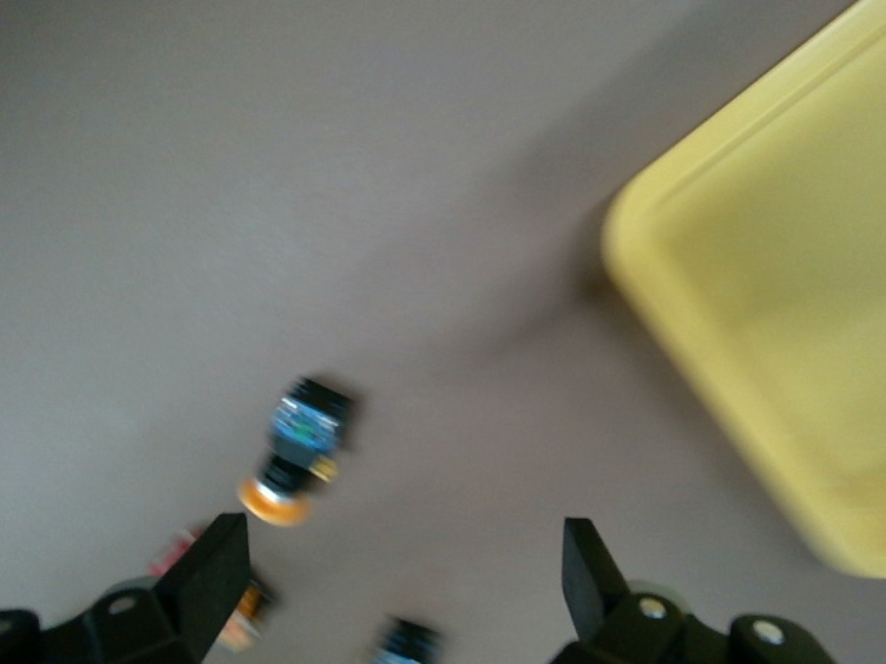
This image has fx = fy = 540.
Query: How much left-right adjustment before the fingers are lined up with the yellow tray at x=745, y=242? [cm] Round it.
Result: right by 16
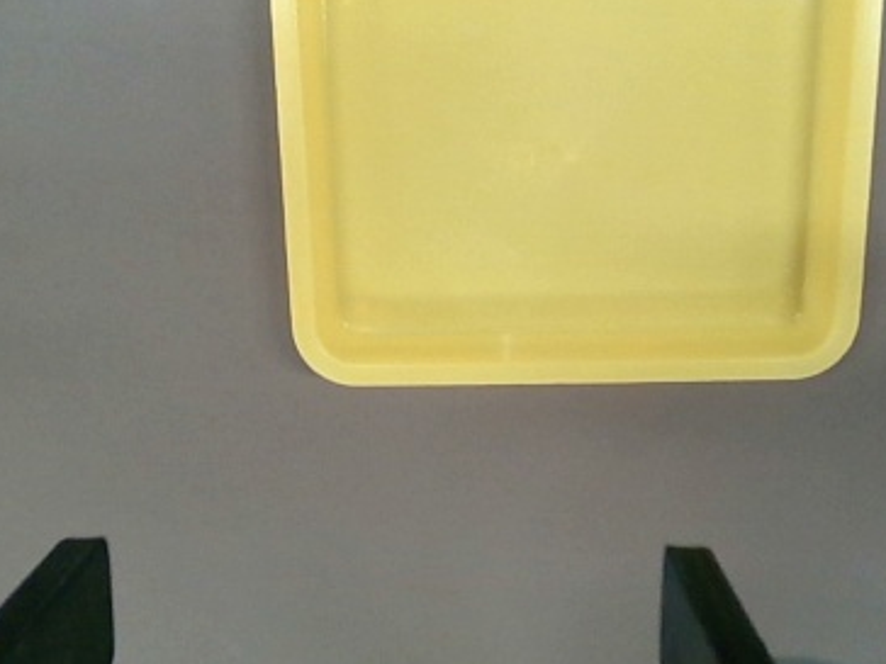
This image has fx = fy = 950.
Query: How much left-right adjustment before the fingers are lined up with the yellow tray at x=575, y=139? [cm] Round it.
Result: right by 8
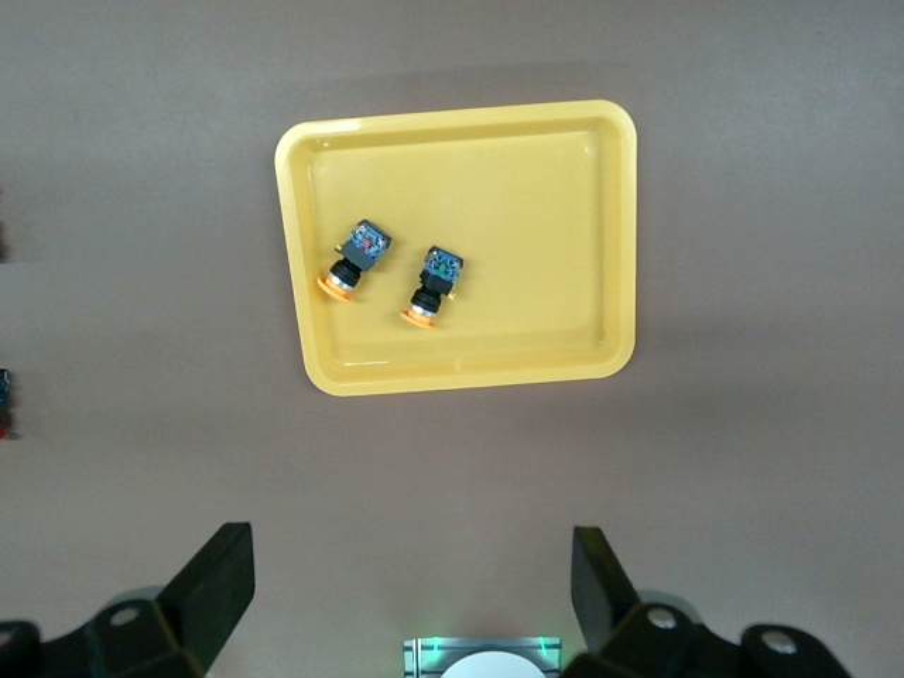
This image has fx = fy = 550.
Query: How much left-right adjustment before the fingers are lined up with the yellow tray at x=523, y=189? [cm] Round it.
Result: right by 8
